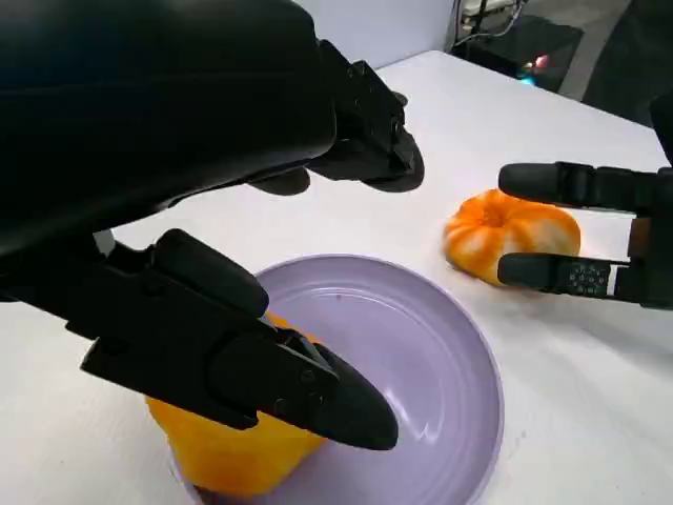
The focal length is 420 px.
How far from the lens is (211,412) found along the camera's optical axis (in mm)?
95

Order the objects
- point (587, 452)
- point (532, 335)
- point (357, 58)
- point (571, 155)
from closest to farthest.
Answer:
point (587, 452) → point (532, 335) → point (571, 155) → point (357, 58)

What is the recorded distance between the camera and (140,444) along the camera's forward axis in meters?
0.256

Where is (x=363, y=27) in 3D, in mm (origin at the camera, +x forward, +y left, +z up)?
(577, -30, 318)

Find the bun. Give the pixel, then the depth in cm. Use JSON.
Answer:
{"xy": [510, 237], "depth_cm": 32.7}

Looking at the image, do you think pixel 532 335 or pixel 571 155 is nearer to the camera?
pixel 532 335

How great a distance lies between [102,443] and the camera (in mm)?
257

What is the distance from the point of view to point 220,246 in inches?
14.81

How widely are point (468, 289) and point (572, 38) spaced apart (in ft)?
4.483

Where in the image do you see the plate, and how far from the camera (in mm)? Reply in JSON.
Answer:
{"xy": [421, 359], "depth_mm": 291}

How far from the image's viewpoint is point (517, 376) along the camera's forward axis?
0.942 ft

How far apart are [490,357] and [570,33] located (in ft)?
4.796

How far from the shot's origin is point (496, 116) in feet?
1.761

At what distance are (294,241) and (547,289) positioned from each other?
0.212 meters

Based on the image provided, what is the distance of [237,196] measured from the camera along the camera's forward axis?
0.427 meters

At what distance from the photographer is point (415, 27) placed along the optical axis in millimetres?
640

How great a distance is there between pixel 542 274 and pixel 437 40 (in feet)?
1.855

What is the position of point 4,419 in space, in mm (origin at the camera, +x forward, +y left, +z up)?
(267, 220, -108)

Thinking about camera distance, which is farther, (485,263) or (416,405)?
(485,263)

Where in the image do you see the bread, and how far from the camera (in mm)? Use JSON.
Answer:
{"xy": [226, 463], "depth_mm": 193}
